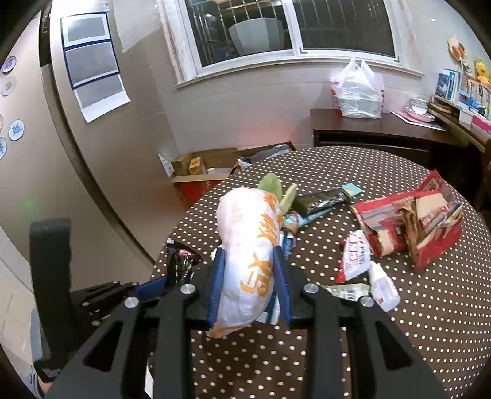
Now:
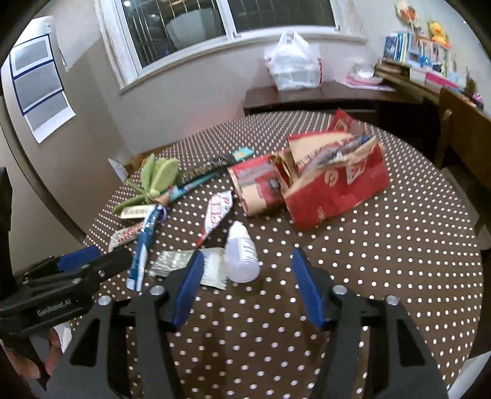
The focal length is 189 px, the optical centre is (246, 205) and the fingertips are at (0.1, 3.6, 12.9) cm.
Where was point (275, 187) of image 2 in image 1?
[399, 234]
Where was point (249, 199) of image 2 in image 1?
[384, 243]
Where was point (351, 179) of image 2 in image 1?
[445, 235]
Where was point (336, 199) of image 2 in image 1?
[434, 249]
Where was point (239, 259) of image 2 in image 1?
[391, 296]
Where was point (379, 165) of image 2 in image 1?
[458, 224]
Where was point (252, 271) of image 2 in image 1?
[395, 305]
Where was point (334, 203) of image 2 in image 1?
[433, 252]
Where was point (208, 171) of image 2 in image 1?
[331, 205]
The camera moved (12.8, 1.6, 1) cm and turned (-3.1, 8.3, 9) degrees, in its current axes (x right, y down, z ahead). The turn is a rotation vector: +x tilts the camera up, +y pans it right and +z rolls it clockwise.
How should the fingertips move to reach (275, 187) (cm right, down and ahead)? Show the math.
Match in image 1: (399, 234)
Lens distortion: too large to triangulate
Estimated depth ≈ 18.2 cm
Right of the camera = (x - centre x) × depth / focal length = (275 - 246) × 18.2 / 189 = 2.8 cm
Down from the camera = (y - centre y) × depth / focal length = (187 - 205) × 18.2 / 189 = -1.7 cm
Offset = (right, down, depth) - fingertips = (2.8, -1.7, 18.2) - (0.1, 3.6, 12.9) = (2.7, -5.3, 5.3) cm
Between the fingers? no
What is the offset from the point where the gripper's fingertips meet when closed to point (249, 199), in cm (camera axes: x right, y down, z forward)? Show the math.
Match in image 1: (384, 243)
Lens distortion: too large to triangulate
Estimated depth ≈ 17.8 cm
Right of the camera = (x - centre x) × depth / focal length = (249 - 246) × 17.8 / 189 = 0.3 cm
Down from the camera = (y - centre y) × depth / focal length = (199 - 205) × 17.8 / 189 = -0.6 cm
Offset = (right, down, depth) - fingertips = (0.3, -0.6, 17.8) - (0.1, 3.6, 12.9) = (0.2, -4.2, 4.9) cm
Between the fingers? no
